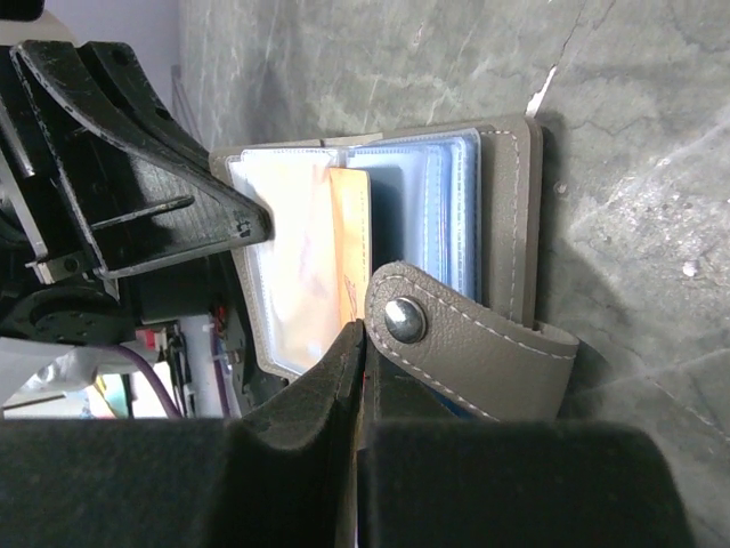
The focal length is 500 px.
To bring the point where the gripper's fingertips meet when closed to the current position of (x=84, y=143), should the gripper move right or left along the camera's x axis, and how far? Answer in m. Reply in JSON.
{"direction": "left", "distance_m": 0.121}

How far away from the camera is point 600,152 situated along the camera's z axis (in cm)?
8.5

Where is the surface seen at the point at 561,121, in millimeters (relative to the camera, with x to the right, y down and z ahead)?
(37, -29, 92)

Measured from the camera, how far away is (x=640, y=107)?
7.7 centimetres

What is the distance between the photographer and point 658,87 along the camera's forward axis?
74 mm

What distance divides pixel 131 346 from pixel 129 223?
0.803 feet

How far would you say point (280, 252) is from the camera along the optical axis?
199 mm

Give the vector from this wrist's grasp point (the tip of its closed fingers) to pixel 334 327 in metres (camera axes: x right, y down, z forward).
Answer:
(-0.012, 0.001, 0.029)

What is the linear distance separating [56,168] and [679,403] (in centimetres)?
23.3

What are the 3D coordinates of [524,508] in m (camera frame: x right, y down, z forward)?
(0.010, 0.014, 0.029)

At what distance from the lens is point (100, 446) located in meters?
0.033

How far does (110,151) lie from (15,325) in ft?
0.581

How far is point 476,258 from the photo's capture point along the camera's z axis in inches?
4.08

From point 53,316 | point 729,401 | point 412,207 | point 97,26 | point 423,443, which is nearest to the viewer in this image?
point 423,443

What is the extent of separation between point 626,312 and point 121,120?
0.671 ft

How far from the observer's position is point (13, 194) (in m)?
0.215

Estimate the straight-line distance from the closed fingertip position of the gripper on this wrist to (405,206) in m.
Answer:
0.045

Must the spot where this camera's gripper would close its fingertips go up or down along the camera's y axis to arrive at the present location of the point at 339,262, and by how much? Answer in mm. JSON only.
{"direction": "up", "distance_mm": 22}

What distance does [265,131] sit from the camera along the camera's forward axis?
275 mm

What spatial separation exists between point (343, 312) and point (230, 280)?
0.707 feet

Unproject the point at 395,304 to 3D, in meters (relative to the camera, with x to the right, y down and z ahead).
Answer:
(0.006, 0.006, 0.104)

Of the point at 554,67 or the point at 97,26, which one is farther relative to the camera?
the point at 97,26

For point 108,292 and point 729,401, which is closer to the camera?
point 729,401

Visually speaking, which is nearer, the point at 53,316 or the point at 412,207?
the point at 412,207

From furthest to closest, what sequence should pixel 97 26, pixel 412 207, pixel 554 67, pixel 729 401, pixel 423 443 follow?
pixel 97 26
pixel 412 207
pixel 554 67
pixel 729 401
pixel 423 443

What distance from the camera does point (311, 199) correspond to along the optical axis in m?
0.172

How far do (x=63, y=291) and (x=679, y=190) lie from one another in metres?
0.343
